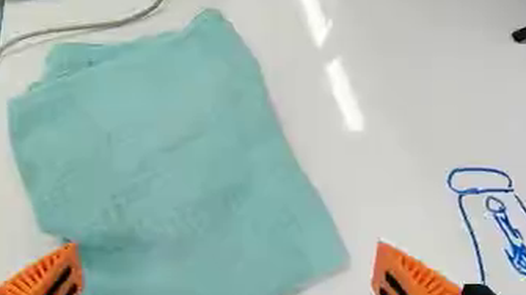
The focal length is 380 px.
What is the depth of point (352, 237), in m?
0.25
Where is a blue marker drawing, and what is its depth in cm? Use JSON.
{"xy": [498, 218], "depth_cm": 25.0}
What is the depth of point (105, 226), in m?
0.23
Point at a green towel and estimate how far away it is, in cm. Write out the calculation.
Position in the image: (156, 162)
Edge pixels: (39, 223), (287, 146)
Apparent size = √((287 − 39)² + (223 − 146)²) = 260 px
Actual size ≈ 17.3 cm
Depth = focal length × actual size ÷ apparent size = 380 × 17.3 ÷ 260 = 25.3 cm
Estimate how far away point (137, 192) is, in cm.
23.7
